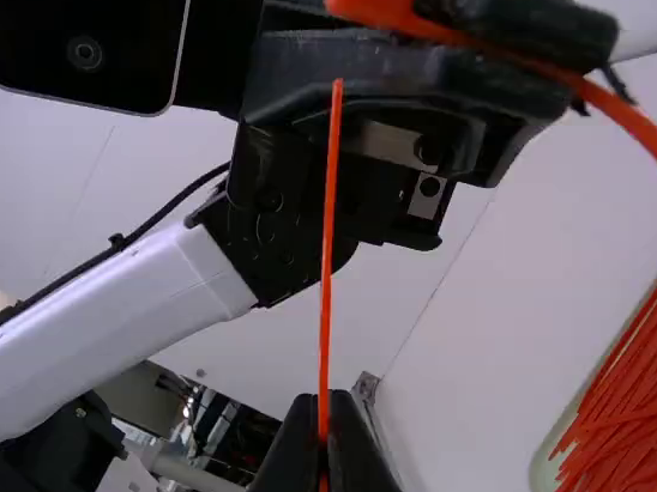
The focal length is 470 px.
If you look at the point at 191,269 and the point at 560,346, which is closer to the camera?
the point at 191,269

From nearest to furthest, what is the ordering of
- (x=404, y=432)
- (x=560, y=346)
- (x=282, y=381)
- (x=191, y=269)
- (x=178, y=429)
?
(x=191, y=269) < (x=560, y=346) < (x=404, y=432) < (x=282, y=381) < (x=178, y=429)

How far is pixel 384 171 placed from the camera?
0.138 metres

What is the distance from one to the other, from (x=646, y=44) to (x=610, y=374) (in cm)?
46.9

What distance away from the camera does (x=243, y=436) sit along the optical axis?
6.113ft

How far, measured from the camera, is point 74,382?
0.246 metres

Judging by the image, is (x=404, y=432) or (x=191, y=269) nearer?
(x=191, y=269)

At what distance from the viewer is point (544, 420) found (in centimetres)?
47.5

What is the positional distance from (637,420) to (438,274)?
1.530ft

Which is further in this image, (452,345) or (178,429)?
(178,429)

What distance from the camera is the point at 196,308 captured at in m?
0.228

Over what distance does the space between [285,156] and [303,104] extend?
0.130 feet

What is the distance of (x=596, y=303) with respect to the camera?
0.489 meters

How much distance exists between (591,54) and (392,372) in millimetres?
829

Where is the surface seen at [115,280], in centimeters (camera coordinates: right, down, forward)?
(-10.3, 1.7, 22.6)

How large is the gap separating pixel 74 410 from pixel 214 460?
1625mm

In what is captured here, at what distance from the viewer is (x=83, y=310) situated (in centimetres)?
23.2

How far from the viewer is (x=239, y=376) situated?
33.11 inches

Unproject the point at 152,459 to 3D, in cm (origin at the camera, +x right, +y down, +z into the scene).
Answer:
(-40.9, 49.6, 108.2)

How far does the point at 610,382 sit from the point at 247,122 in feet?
1.440

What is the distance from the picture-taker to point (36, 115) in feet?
2.349

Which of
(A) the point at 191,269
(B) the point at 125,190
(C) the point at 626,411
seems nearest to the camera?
(A) the point at 191,269

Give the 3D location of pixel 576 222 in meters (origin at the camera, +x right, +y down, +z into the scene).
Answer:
(0.306, -0.030, 0.582)
